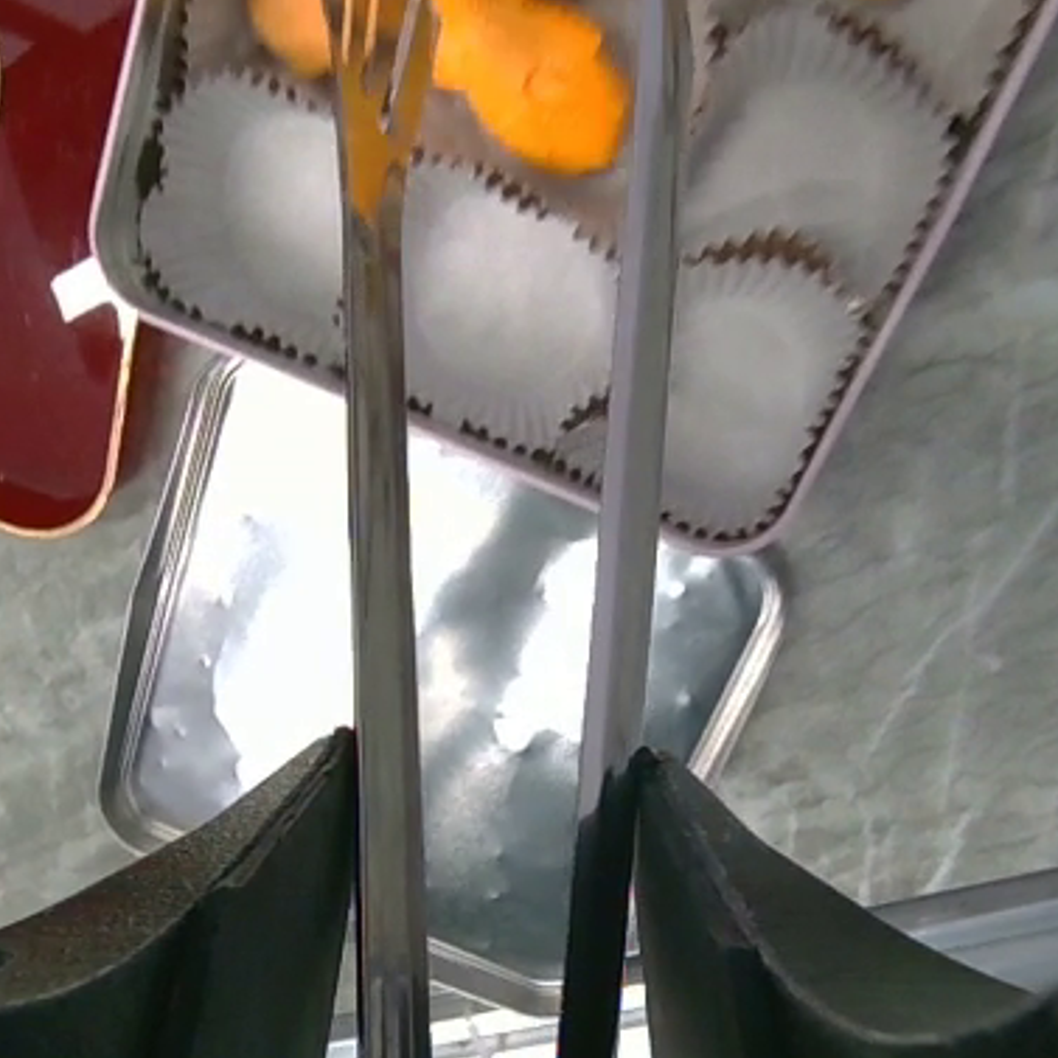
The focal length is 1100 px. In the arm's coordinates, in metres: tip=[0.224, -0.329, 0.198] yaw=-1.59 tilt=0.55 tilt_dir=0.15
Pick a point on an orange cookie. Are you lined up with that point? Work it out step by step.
Orange cookie: pixel (531, 85)
Where the gripper would land: (593, 490)
Error right in the picture ≈ -0.014 m
Error up in the picture ≈ 0.103 m
Picture right, in the arm's axes = (cos(yaw), sin(yaw)) = (cos(-1.59), sin(-1.59)) = (-0.019, -1.000)
Picture up, in the arm's axes = (-sin(yaw), cos(yaw)) = (1.000, -0.019)
Move = error right × picture right + error up × picture up = -0.014 × (-0.019, -1.000) + 0.103 × (1.000, -0.019) = (0.103, 0.012) m
New position = tip + move = (0.224, -0.329) + (0.103, 0.012) = (0.327, -0.317) m
Distance to move = √(0.103² + 0.012²) = 0.104 m
Lined up (within 0.02 m)? 0.104 ≥ 0.02, so no
